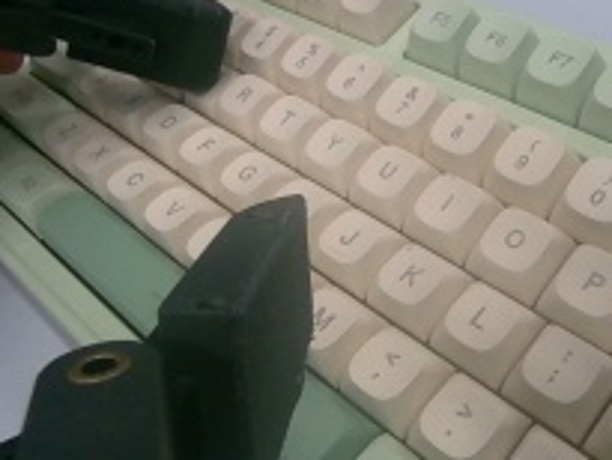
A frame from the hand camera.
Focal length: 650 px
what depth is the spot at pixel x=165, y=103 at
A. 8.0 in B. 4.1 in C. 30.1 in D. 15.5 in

A. 8.0 in

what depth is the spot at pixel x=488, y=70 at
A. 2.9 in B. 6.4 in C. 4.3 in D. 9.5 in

B. 6.4 in

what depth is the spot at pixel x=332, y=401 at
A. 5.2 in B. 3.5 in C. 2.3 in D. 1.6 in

A. 5.2 in

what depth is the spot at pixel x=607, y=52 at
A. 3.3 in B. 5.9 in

B. 5.9 in

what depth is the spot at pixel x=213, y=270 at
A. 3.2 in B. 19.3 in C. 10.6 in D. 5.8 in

A. 3.2 in

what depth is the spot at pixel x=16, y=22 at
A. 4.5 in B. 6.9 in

B. 6.9 in

